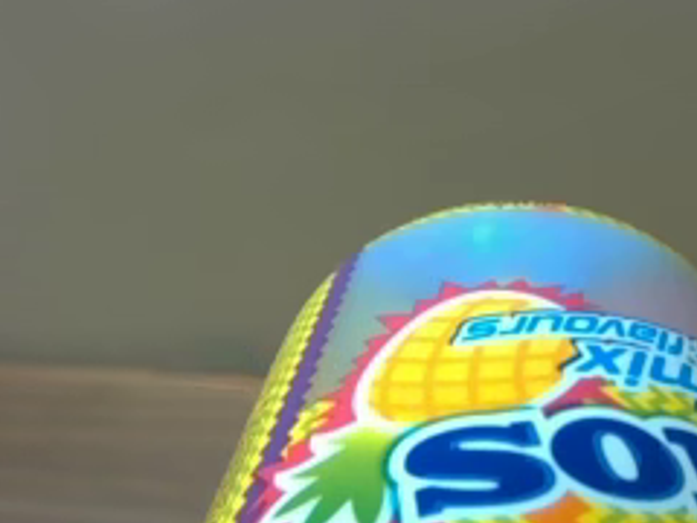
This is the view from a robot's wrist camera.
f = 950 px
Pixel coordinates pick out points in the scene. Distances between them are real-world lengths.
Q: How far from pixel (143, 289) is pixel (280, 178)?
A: Estimated: 0.127 metres.
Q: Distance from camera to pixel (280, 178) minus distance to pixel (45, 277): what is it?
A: Depth difference is -0.130 metres.
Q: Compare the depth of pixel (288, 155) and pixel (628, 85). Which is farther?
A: It would be pixel (288, 155).
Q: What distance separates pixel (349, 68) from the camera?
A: I'd say 0.328 metres.
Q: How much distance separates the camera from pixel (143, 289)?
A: It's 0.475 metres away.
